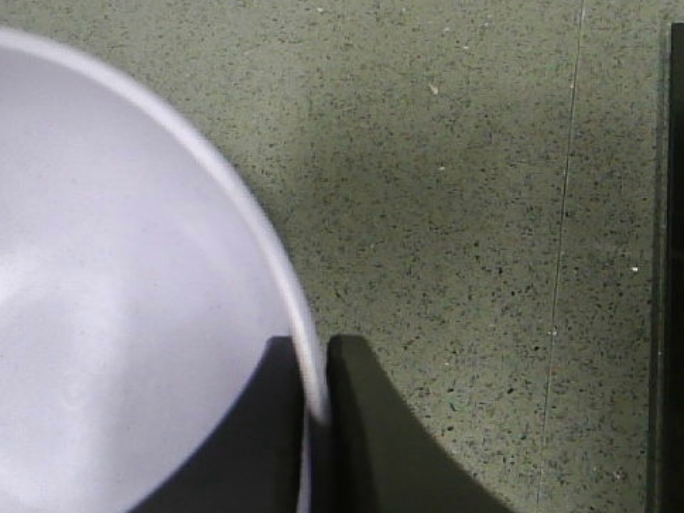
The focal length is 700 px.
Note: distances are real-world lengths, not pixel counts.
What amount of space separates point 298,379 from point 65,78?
7.0 cm

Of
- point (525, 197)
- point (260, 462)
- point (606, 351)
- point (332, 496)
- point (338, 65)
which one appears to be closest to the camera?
point (260, 462)

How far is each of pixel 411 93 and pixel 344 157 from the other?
0.07 meters

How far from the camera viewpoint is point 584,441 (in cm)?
38.2

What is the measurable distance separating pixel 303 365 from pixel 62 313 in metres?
0.07

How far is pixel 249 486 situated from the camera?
0.244 ft

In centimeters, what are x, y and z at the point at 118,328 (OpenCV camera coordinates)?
(-4.9, 1.6, 15.4)

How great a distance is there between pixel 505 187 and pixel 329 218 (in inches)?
4.38

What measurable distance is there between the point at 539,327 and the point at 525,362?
2.3 cm

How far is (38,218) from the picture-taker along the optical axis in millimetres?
151

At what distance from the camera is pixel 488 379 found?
39.3cm

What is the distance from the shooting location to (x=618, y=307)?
0.41 m

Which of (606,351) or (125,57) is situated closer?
(606,351)

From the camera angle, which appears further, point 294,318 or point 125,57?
point 125,57

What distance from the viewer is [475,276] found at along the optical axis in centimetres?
41.6

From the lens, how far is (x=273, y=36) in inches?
18.99

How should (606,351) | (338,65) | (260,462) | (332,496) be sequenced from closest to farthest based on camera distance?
1. (260,462)
2. (332,496)
3. (606,351)
4. (338,65)

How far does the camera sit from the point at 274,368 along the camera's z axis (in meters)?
0.10

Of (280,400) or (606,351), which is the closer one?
(280,400)

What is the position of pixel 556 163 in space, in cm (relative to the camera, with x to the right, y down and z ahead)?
(13.5, -5.9, 44.6)

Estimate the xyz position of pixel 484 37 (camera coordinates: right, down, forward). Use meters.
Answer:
(0.099, -0.153, 0.484)

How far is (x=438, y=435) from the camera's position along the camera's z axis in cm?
38.1
